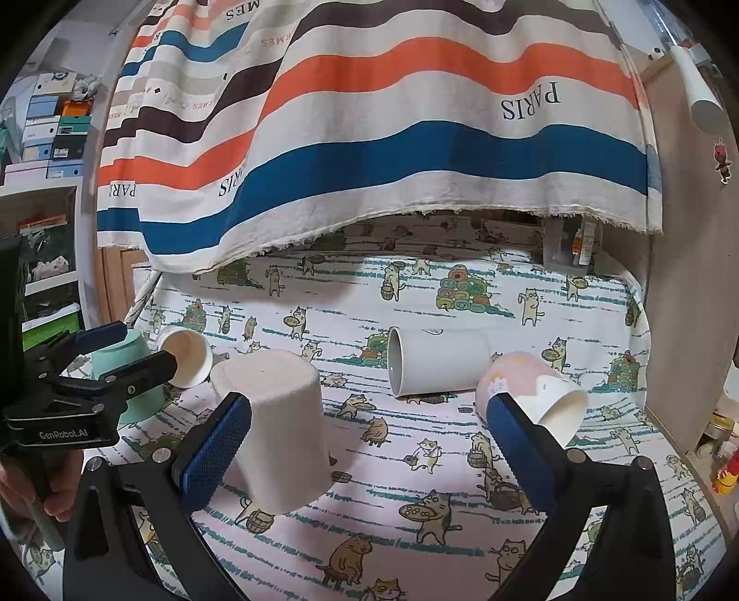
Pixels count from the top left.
Along the camera's viewing axis, the pink-and-white cup at (536, 393) is 19.1 cm out.
In this image, the depth of the spot at pixel (170, 278) is roughly 49.4 cm.
The mint cup at (129, 351) and the beige cup at (276, 425) differ in depth, and the closer of them is the beige cup.
As the crow flies, the mint cup at (129, 351) to the spot at pixel (395, 176) is 37.0 cm.
Seen from the camera, the plain white cup at (434, 364) lies at a depth of 28.9 cm.
The z-distance from the camera to the striped cloth at (393, 129) is 30.4 cm.
Of the spot at pixel (395, 176) and the spot at pixel (477, 244), the one in front from the camera's view is the spot at pixel (395, 176).
From the lens, the spot at pixel (447, 125) is about 26.3 cm away.
